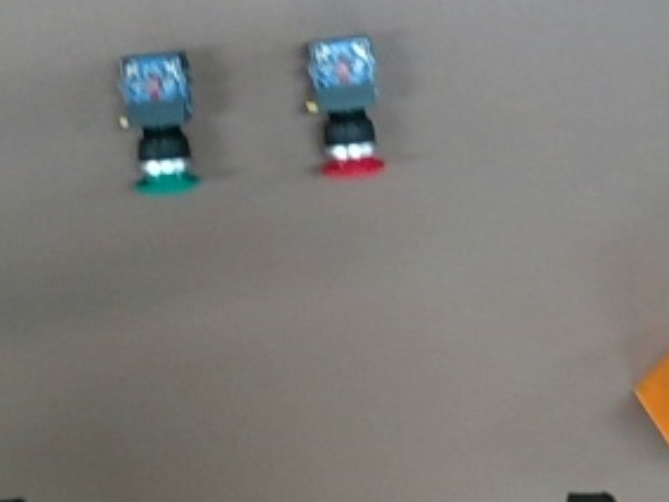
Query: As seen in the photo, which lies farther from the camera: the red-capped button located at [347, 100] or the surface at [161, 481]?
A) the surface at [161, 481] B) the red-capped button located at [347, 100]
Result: A
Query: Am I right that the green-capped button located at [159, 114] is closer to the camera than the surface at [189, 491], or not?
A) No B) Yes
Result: B
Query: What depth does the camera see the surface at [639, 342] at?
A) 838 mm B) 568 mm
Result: B
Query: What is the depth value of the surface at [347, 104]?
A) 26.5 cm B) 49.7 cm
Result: B
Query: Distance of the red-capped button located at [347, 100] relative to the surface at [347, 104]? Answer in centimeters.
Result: 0.3 cm
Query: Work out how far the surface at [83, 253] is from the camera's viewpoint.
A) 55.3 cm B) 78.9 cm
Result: A
